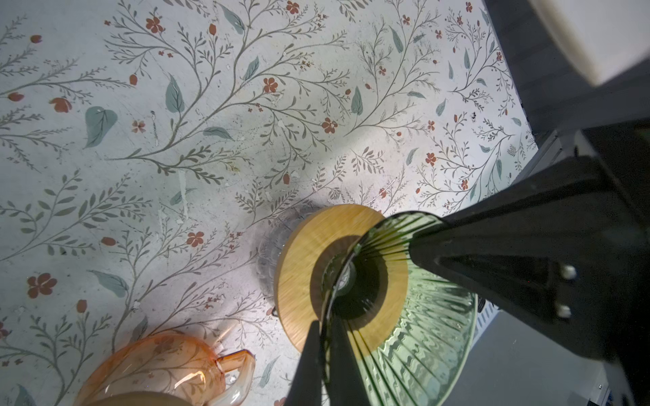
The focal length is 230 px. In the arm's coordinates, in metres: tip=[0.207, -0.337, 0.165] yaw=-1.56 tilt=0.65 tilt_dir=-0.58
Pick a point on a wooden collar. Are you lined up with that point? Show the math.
Wooden collar: at (302, 253)
Spot straight below the gripper: (292, 298)
Offset right in the image ≈ 0.006 m
Offset up in the image ≈ 0.025 m
Image right, in the arm's axes = (cos(yaw), sin(yaw)) = (cos(-1.56), sin(-1.56)) = (0.011, -1.000)
Image up, in the arm's axes = (-sin(yaw), cos(yaw)) = (1.000, 0.011)
Move = offset right * image right + offset up * image up = 0.006 * (0.011, -1.000) + 0.025 * (1.000, 0.011) = (0.025, -0.006) m
Goal = tip + move = (0.207, -0.337) + (0.025, -0.006) = (0.232, -0.343) m
Length of the move = sqrt(0.025^2 + (-0.006)^2) = 0.026 m
Lined up (within 0.02 m)? 0.026 >= 0.02, so no
